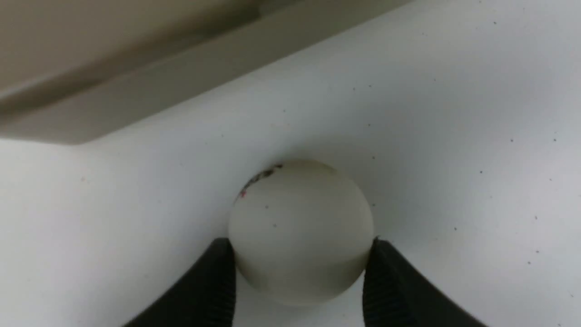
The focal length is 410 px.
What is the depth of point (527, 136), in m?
0.150
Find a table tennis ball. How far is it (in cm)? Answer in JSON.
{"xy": [301, 228], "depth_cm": 10.5}
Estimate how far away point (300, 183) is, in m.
0.111
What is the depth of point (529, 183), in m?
0.145
